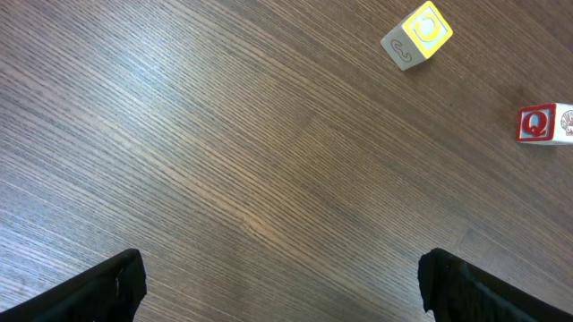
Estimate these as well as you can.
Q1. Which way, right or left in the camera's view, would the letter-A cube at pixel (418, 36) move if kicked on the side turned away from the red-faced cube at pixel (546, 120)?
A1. right

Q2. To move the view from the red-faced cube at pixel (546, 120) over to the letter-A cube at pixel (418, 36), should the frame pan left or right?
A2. left

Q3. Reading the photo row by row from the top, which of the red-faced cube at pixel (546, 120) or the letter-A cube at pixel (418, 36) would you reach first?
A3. the letter-A cube

